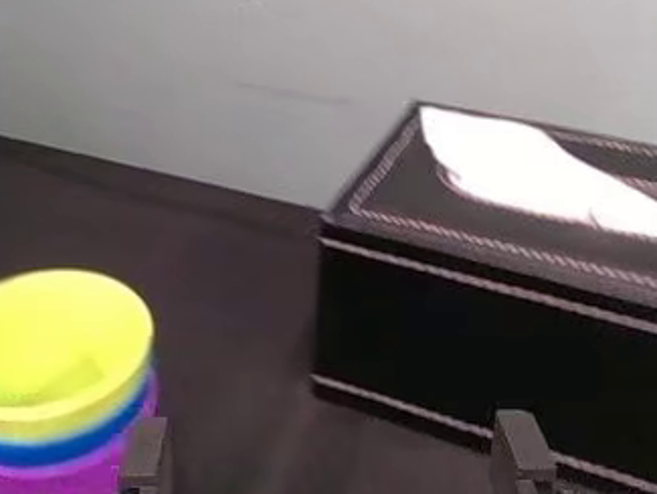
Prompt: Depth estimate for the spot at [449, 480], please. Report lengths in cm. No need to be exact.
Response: Around 33 centimeters.

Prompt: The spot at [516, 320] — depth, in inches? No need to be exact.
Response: Around 12 inches.

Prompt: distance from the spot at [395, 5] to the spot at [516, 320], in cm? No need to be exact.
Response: Around 44 centimeters.

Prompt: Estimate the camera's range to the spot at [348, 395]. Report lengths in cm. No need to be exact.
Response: Around 36 centimeters.

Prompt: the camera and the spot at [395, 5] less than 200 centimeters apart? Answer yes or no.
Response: Yes.

